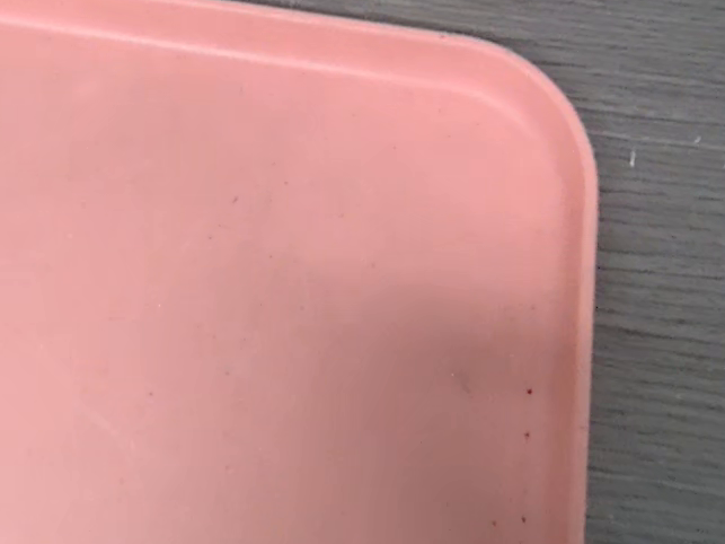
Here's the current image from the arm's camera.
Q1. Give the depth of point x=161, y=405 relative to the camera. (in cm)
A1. Close to 17.2 cm.

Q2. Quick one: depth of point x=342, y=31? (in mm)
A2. I'd say 186 mm.

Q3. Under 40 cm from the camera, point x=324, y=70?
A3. yes

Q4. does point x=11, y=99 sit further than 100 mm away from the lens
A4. yes

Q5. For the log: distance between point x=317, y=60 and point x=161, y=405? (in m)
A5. My estimate is 0.087 m.

